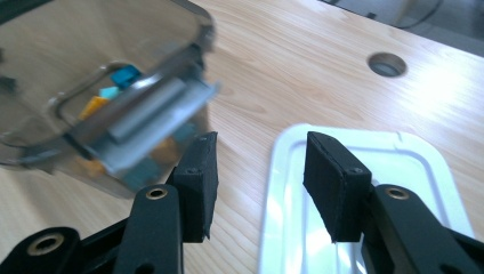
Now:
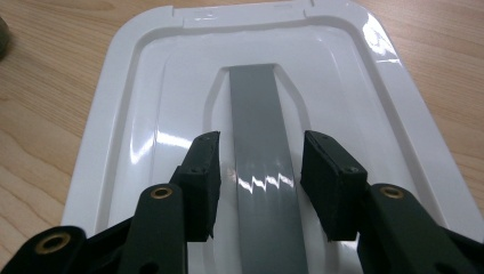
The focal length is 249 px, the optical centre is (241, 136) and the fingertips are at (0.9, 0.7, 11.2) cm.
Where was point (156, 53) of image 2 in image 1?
[301, 154]
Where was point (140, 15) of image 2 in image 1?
[291, 127]
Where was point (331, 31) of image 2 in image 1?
[411, 160]
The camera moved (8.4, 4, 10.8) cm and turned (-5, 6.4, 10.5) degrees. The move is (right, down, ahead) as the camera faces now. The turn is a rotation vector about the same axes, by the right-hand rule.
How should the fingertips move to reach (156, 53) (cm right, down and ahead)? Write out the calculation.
In image 1: (301, 154)
Lens distortion: small
Without the rotation = (301, 154) rotated by (5, -6.4, -10.5) degrees = (273, 124)
Disparity in x = 273 - 156 = 117 px
Pixels from centre = 273 - 241 = 32 px
Depth = (focal length * move right - pixels from centre * move ahead) / disparity = (249 * 8.4 - 32 * 10.8) / 117 = (2091.6 - 345.6) / 117 = 1746 / 117 = 14.9 cm
Right of the camera = (x - centre x) * depth / focal length = (156 - 241) * 14.9 / 249 = -5.1 cm
Down from the camera = (y - centre y) * depth / focal length = (53 - 136) * 14.9 / 249 = -5.0 cm
Offset = (right, down, depth) - fingertips = (-5.1, -5.0, 14.9) - (0.9, 0.7, 11.2) = (-6.0, -5.7, 3.7) cm
If I closed now, would that point be between the fingertips? no
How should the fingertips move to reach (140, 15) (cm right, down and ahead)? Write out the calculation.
In image 1: (291, 127)
Lens distortion: small
Without the rotation = (291, 127) rotated by (5, -6.4, -10.5) degrees = (259, 99)
Disparity in x = 259 - 140 = 119 px
Pixels from centre = 259 - 241 = 18 px
Depth = (focal length * move right - pixels from centre * move ahead) / disparity = (249 * 8.4 - 18 * 10.8) / 119 = (2091.6 - 194.4) / 119 = 1897.2 / 119 = 15.9 cm
Right of the camera = (x - centre x) * depth / focal length = (140 - 241) * 15.9 / 249 = -6.4 cm
Down from the camera = (y - centre y) * depth / focal length = (15 - 136) * 15.9 / 249 = -7.7 cm
Offset = (right, down, depth) - fingertips = (-6.4, -7.7, 15.9) - (0.9, 0.7, 11.2) = (-7.3, -8.4, 4.7) cm
If I closed now, would that point be between the fingertips? no
